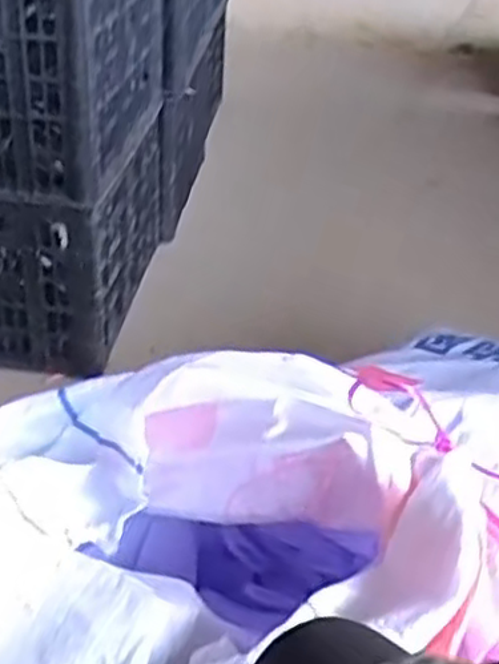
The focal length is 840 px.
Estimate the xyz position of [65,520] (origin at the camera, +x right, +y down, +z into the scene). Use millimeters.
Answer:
(-143, 148, 649)

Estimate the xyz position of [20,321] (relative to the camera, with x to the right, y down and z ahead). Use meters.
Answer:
(-0.335, -0.015, 1.224)

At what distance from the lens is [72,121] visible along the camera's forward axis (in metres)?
1.053

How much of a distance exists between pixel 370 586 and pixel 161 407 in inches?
8.63

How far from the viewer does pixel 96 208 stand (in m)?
1.144

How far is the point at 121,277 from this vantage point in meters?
1.373

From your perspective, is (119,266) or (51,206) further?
(119,266)

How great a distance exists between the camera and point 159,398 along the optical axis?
2.244 ft

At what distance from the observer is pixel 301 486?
0.675 metres

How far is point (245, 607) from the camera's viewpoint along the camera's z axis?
77.3cm

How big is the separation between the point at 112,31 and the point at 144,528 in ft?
2.218

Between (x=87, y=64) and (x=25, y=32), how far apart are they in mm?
81

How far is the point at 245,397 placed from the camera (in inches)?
27.60

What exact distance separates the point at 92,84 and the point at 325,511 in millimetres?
647

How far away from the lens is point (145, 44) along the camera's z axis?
1310mm

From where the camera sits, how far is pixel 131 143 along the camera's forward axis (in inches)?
51.63

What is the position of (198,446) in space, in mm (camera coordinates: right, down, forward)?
(-41, 92, 670)

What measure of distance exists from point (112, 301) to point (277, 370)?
68.3cm

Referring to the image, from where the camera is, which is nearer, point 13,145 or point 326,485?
point 326,485

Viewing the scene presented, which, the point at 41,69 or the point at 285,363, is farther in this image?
the point at 41,69

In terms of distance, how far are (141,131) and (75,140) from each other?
1.070ft

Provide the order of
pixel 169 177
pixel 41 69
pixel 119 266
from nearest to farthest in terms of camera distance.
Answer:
1. pixel 41 69
2. pixel 119 266
3. pixel 169 177

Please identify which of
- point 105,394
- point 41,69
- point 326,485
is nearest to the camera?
point 326,485
